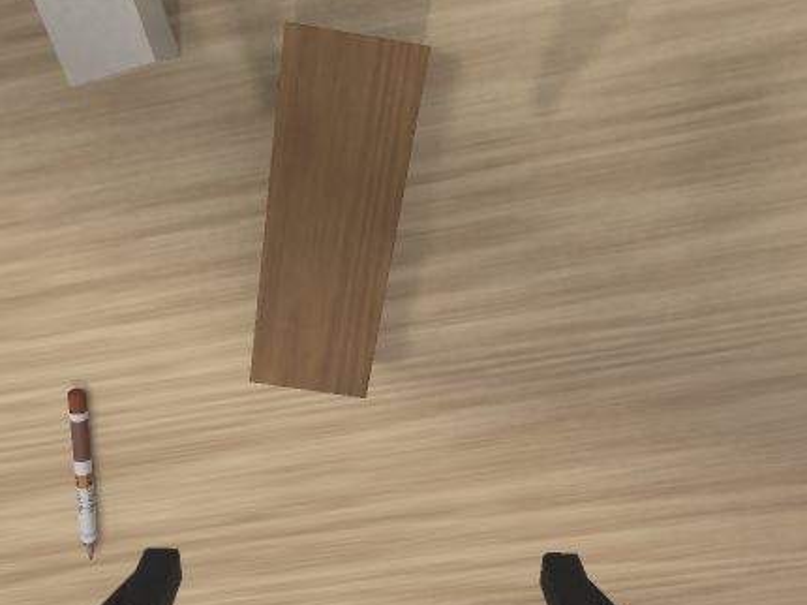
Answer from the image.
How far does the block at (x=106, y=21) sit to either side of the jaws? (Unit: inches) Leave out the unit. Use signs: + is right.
-3
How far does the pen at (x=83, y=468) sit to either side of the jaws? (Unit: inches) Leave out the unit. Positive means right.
-5
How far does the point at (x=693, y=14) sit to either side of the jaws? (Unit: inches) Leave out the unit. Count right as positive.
5
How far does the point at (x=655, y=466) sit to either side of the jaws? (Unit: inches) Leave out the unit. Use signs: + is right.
5
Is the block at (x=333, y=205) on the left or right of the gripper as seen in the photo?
left
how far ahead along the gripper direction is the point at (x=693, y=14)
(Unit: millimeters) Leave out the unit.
128
